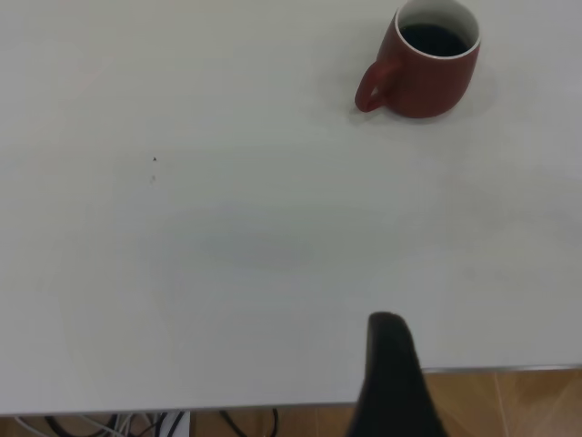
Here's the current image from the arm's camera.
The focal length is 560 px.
Q: I'm trying to figure out if pixel <371, 112> or pixel <114, 384> is closer to the camera. Which? Return JSON.
A: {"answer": "pixel <114, 384>"}
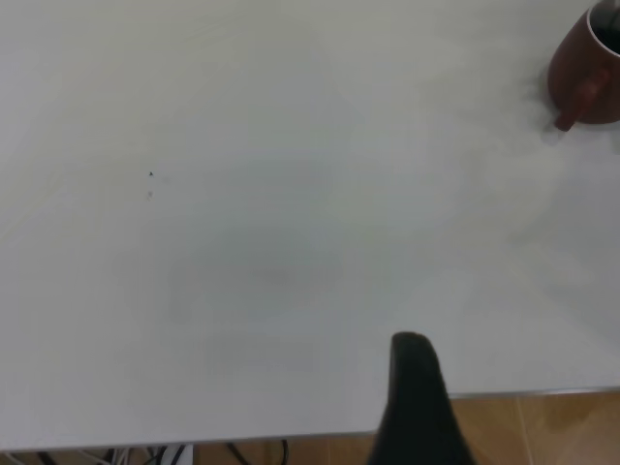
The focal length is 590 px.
Q: I'm trying to figure out if pixel <472, 15> or pixel <455, 213> is closer to the camera. Which? Return JSON.
A: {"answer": "pixel <455, 213>"}
